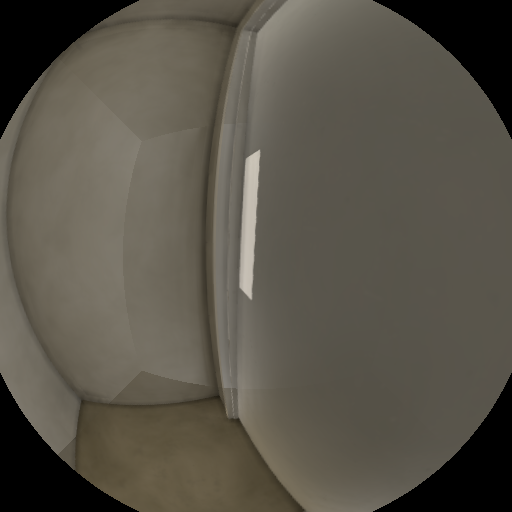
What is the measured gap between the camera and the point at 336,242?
18.0cm

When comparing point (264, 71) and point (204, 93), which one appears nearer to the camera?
point (264, 71)

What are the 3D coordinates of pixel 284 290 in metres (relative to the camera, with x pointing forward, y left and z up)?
(0.279, -0.048, -0.058)

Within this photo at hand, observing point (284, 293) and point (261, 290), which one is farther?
point (261, 290)

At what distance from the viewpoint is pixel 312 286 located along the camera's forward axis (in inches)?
8.61

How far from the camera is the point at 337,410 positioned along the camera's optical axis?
0.505 feet

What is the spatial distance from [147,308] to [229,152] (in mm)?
641

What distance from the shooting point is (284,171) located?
256mm

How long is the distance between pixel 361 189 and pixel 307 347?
22.7cm

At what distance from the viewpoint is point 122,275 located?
50.0 centimetres

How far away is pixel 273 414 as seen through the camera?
324 millimetres

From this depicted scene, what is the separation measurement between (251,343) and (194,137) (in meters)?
0.724

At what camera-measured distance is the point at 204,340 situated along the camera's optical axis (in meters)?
0.723

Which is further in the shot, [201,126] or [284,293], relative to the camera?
[201,126]

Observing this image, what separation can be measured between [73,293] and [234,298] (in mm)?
701

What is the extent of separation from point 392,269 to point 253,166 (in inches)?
13.55

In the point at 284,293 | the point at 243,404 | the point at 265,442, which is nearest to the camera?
the point at 284,293

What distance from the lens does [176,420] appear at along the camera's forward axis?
1.972ft

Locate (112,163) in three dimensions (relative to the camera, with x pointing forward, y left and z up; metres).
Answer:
(0.386, 0.514, 0.331)

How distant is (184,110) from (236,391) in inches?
48.19

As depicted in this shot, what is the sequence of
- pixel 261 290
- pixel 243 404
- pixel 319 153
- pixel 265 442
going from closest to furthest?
1. pixel 319 153
2. pixel 261 290
3. pixel 265 442
4. pixel 243 404

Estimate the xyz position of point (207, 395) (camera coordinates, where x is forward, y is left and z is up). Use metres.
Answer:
(0.827, 0.323, -0.929)

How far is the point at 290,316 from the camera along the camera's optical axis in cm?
26.5
